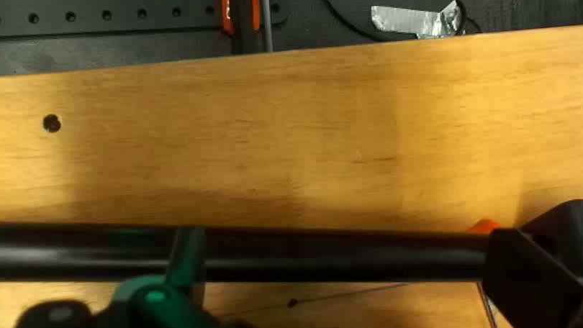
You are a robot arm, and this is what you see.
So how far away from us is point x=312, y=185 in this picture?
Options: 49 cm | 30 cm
30 cm
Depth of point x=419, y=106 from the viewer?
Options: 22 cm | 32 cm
32 cm
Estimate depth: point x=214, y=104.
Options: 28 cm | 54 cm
28 cm
